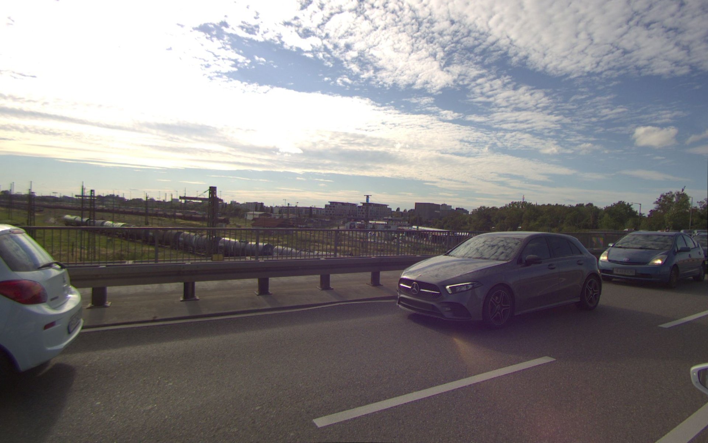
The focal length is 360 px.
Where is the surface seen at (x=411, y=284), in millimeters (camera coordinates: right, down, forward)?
(891, 928, 5872)

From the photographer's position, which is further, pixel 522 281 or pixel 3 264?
pixel 522 281

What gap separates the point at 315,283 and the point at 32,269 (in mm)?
5014

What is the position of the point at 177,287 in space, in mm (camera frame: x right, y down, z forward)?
(-3422, 1169, 6950)

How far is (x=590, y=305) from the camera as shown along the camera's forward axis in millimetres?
6889

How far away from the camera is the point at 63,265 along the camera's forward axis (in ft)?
12.4

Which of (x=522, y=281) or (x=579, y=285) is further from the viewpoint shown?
(x=579, y=285)

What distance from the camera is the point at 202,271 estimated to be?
6.38 metres

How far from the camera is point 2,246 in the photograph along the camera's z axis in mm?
3084

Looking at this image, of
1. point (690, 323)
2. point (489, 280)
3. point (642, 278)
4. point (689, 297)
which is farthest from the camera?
point (642, 278)

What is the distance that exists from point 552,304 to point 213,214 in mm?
23122

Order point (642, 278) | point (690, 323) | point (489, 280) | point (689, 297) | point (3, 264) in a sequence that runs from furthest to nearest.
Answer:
1. point (642, 278)
2. point (689, 297)
3. point (690, 323)
4. point (489, 280)
5. point (3, 264)

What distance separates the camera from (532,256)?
584 cm

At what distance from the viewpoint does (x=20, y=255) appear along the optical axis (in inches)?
126

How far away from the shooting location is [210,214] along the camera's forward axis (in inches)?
1010

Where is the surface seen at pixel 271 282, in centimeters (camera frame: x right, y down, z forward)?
(-178, 118, 760)

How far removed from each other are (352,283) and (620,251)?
7.90m

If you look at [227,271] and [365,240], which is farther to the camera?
[365,240]

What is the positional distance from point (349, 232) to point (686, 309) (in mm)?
7832

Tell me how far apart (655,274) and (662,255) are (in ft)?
2.10

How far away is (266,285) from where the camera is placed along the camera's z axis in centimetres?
736

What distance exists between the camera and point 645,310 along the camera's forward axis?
6602mm

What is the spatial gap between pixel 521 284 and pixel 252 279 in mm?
5327
